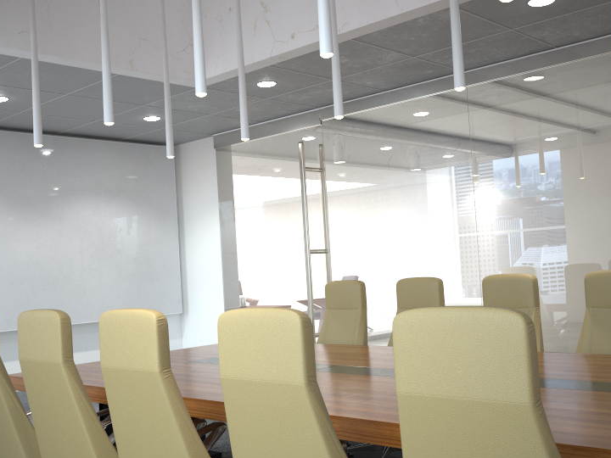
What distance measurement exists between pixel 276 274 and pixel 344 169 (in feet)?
5.72

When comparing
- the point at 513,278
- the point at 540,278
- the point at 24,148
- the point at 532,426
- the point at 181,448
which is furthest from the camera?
the point at 24,148

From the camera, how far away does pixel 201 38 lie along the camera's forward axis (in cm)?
458

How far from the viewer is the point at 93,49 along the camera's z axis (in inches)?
264

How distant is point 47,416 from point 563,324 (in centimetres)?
519

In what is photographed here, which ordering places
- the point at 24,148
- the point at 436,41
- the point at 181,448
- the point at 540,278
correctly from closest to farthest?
the point at 181,448 → the point at 436,41 → the point at 540,278 → the point at 24,148

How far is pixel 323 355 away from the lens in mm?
5468

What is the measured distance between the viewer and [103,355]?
132 inches

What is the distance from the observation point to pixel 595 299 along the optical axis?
17.6 feet

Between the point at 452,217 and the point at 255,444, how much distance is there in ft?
18.8

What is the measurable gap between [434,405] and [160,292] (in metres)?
8.89

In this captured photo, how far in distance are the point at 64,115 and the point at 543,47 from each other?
5339 mm

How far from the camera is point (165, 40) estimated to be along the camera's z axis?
6.94m

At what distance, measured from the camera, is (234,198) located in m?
10.4

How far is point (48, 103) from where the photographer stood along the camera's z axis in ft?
26.7

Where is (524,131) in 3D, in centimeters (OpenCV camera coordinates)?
(217, -96, 761)

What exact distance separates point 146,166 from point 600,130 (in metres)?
6.17

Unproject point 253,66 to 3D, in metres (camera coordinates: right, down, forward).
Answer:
(-0.50, -1.56, 7.20)

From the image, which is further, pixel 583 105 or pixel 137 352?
pixel 583 105

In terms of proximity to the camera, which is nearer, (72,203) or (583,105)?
(583,105)

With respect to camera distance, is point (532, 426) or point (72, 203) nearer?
point (532, 426)

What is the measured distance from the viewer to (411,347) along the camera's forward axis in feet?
7.42

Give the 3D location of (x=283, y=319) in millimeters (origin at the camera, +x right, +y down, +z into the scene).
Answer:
(-76, 314, 2609)
